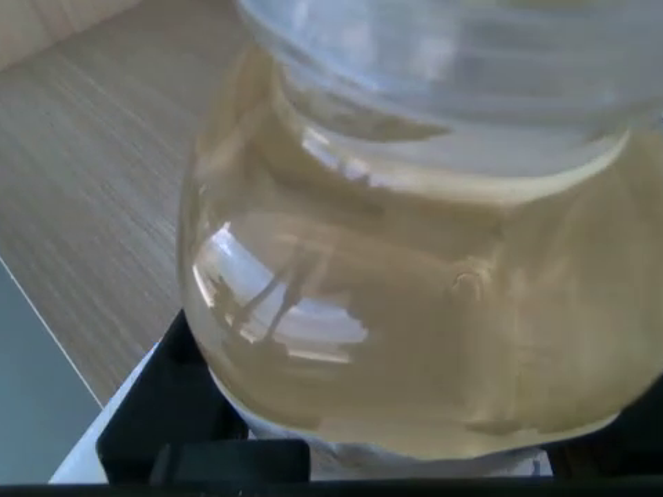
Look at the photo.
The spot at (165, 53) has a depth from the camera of 17.5 inches.
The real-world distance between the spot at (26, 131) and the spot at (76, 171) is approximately 3.5 inches.
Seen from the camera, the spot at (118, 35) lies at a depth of 18.3 inches.
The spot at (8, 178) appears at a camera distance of 13.7 inches.
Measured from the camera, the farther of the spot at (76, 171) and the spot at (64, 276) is the spot at (76, 171).
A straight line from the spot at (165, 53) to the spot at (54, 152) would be 6.1 inches long.
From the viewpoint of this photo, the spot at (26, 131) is 15.1 inches away.
